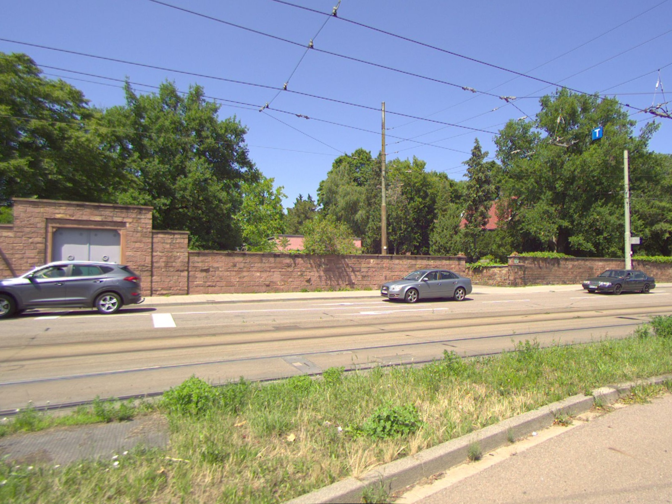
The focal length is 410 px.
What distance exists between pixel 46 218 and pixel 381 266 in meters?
15.7

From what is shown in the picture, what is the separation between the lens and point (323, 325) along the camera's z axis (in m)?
10.7

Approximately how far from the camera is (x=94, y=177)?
2511 cm

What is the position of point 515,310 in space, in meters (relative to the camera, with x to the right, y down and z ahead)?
(6.12, 1.90, 13.69)

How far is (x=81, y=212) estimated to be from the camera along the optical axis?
1795 cm

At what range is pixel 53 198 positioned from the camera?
835 inches

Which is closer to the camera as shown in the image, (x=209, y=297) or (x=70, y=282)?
(x=70, y=282)

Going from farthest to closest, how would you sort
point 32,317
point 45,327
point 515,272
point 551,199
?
point 551,199 → point 515,272 → point 32,317 → point 45,327

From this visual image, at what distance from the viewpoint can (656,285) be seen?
26557 mm

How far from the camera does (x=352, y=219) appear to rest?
51280mm

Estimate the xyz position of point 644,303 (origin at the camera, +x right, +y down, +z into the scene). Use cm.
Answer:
(1219, 196, 1566)

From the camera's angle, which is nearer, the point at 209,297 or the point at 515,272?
the point at 209,297

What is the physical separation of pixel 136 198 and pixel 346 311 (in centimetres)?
2255

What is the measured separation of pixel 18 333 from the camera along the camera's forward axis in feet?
32.7

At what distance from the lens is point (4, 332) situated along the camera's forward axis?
9978 mm

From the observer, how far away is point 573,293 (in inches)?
833

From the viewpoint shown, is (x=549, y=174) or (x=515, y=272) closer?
(x=515, y=272)

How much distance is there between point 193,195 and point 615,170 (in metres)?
40.1

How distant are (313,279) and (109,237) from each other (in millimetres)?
9445

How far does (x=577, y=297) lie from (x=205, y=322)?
16.9 m

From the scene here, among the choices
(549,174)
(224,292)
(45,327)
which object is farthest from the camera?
(549,174)

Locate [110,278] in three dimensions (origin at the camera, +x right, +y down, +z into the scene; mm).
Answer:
(-7135, 815, 13581)

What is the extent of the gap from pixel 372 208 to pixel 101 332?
3693cm
